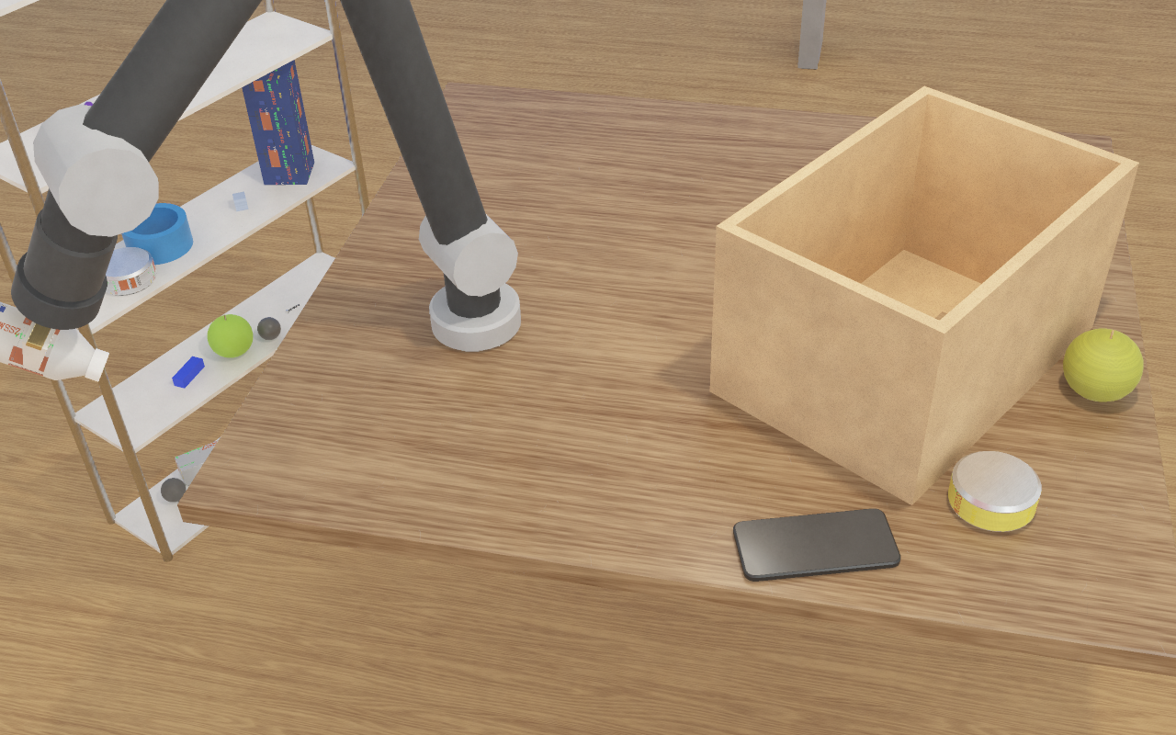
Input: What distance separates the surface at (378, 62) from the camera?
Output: Roughly 4.1 feet.
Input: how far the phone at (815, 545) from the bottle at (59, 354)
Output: Roughly 2.4 feet.
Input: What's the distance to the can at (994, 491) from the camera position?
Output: Roughly 4.1 feet.
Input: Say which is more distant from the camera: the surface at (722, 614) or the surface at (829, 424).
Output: The surface at (722, 614).
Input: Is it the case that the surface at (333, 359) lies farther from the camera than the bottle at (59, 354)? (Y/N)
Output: Y.
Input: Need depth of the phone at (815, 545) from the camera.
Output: Roughly 4.0 feet.
